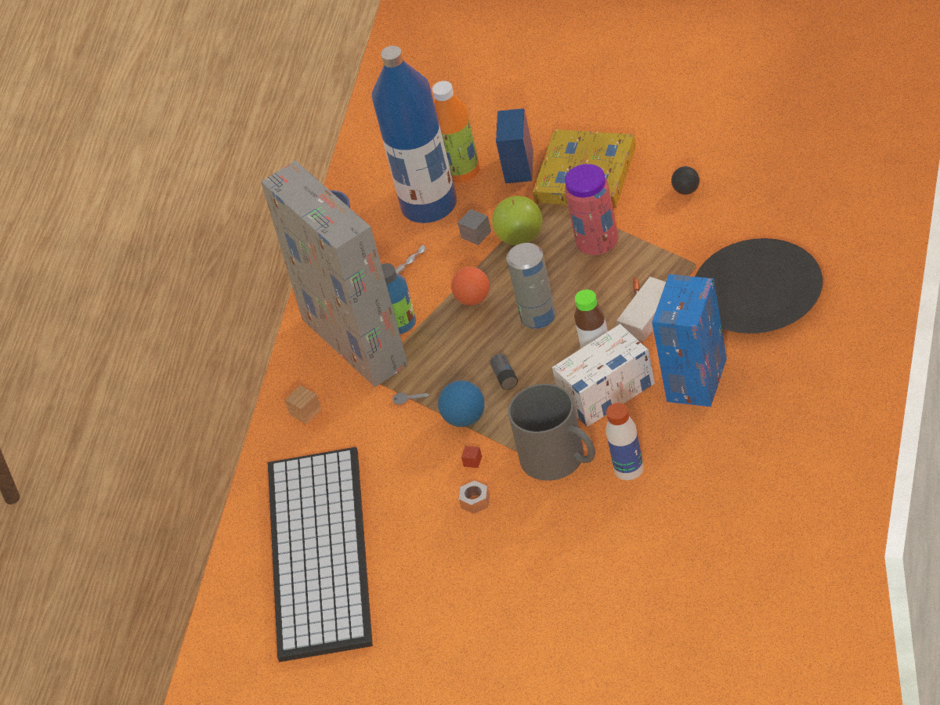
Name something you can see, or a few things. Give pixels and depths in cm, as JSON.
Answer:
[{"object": "bottle", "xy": [413, 140], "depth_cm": 489.5}, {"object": "plate", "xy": [763, 283], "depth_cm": 480.8}]

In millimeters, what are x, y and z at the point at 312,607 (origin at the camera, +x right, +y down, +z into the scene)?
(-216, 349, 4520)

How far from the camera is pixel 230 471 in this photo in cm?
572.4

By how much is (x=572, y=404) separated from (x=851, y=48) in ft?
2.934

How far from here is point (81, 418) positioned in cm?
587.0

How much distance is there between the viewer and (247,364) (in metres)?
5.892

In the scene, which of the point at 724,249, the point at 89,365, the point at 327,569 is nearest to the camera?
the point at 327,569

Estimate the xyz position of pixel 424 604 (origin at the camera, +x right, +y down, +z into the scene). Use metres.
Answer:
(-0.062, 0.345, 4.512)

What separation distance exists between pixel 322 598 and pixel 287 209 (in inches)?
22.25

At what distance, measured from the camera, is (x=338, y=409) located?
4787 millimetres

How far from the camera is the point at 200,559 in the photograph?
5.597m

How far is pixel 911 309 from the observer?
473.1 centimetres

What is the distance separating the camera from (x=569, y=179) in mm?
4830

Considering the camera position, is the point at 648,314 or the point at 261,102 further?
the point at 261,102

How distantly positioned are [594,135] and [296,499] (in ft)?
2.612

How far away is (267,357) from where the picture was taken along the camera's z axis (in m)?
5.896

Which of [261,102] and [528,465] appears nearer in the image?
[528,465]

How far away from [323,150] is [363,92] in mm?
1001
